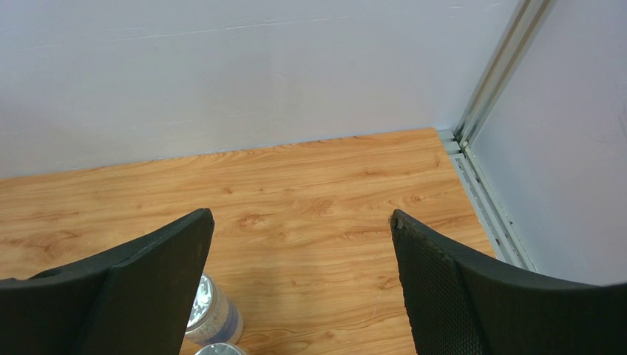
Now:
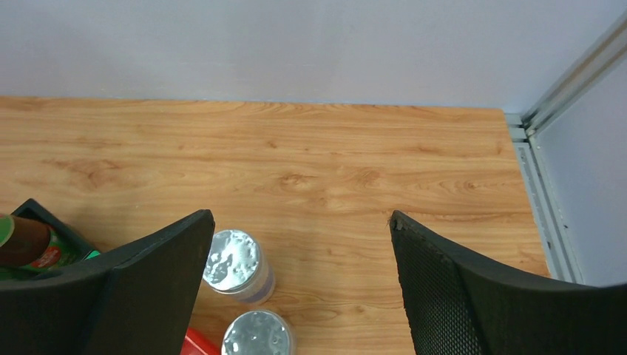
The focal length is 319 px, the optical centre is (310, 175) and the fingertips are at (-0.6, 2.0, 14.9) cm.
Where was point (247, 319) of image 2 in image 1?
[204, 354]
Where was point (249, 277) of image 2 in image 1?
[204, 313]
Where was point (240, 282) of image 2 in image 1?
[195, 318]
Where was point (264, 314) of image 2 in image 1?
[221, 346]
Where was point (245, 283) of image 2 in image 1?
[200, 319]
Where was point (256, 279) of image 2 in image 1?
[212, 315]
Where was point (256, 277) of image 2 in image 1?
[212, 312]
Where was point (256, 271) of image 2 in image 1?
[211, 305]
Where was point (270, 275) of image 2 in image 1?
[232, 312]
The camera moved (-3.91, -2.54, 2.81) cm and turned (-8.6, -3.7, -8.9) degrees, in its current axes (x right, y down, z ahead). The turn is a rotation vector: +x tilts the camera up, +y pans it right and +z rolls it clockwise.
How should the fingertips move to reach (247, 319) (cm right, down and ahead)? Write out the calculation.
In image 1: (204, 354)
Lens distortion: small
With the camera's turn undone = (204, 354) rotated by (8.6, 3.7, 8.9) degrees = (212, 278)
Shift in y = 278 - 319 = -41 px
Pixels from centre = 278 - 175 = 103 px
Depth = (focal length * move down - pixels from centre * move ahead) / shift = (319 * (-2.54) - 103 * 2.81) / (-41) = (-810.26 - 289.43) / (-41) = -1099.69 / (-41) = 26.8 cm
Right of the camera = (x - centre x) * depth / focal length = (247 - 310) * 26.8 / 319 = -5.3 cm
Down from the camera = (y - centre y) * depth / focal length = (319 - 175) * 26.8 / 319 = 12.1 cm
From the fingertips = (right, down, depth) - fingertips = (-5.3, 12.1, 26.8) - (-0.6, 2.0, 14.9) = (-4.7, 10.1, 11.9) cm
Between the fingers? no
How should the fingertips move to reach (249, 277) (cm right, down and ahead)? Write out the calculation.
In image 1: (204, 313)
Lens distortion: small
With the camera's turn undone = (204, 313) rotated by (8.6, 3.7, 8.9) degrees = (216, 242)
Shift in y = 242 - 277 = -35 px
Pixels from centre = 242 - 175 = 67 px
Depth = (focal length * move down - pixels from centre * move ahead) / shift = (319 * (-2.54) - 67 * 2.81) / (-35) = (-810.26 - 188.27) / (-35) = -998.53 / (-35) = 28.5 cm
Right of the camera = (x - centre x) * depth / focal length = (249 - 310) * 28.5 / 319 = -5.4 cm
Down from the camera = (y - centre y) * depth / focal length = (277 - 175) * 28.5 / 319 = 9.1 cm
From the fingertips = (right, down, depth) - fingertips = (-5.4, 9.1, 28.5) - (-0.6, 2.0, 14.9) = (-4.8, 7.1, 13.6) cm
Between the fingers? no
